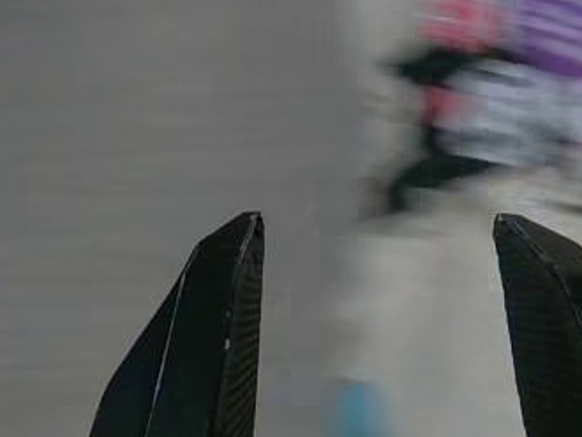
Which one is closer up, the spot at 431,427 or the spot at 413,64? the spot at 431,427
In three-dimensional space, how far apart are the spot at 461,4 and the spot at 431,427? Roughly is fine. 319 millimeters
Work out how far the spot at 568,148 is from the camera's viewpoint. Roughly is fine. 454 millimeters
